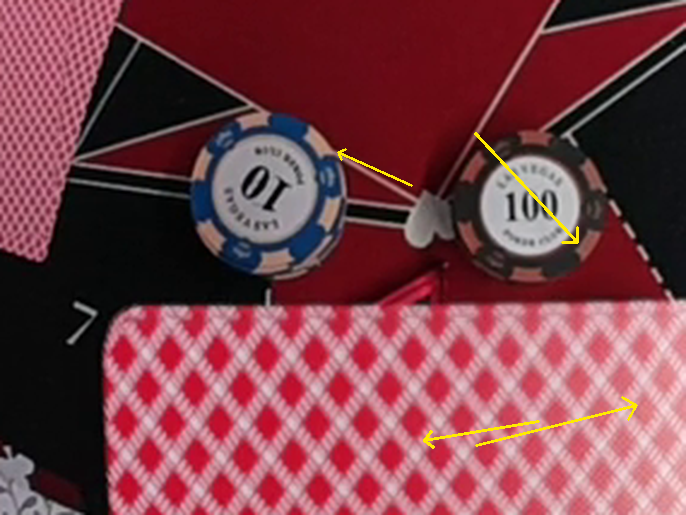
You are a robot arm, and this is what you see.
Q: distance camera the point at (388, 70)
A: 230 mm.
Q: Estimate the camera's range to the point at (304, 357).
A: 65 mm.
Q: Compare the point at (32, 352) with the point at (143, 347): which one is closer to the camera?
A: The point at (143, 347).
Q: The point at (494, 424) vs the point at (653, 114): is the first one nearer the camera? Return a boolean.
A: True
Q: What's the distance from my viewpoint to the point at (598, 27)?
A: 222 mm.
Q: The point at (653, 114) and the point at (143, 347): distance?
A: 193 mm.
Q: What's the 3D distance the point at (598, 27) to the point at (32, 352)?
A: 197 mm.
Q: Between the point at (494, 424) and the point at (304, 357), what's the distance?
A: 16 mm.
